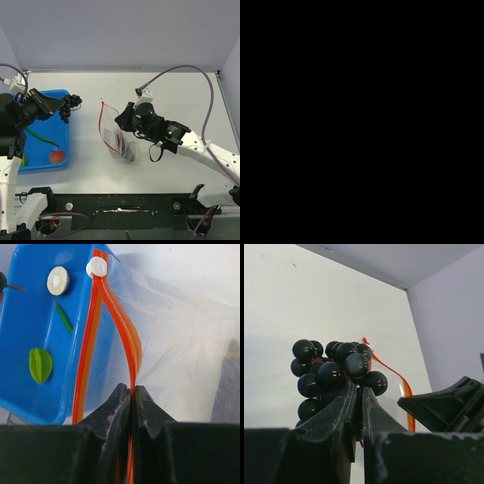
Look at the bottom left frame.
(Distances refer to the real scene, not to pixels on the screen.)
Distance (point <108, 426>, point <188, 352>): 0.32 m
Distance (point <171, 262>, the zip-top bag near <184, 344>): 0.17 m
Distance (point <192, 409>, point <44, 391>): 0.39 m
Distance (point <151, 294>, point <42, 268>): 0.33 m
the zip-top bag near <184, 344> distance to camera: 0.38 m
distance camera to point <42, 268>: 0.59 m
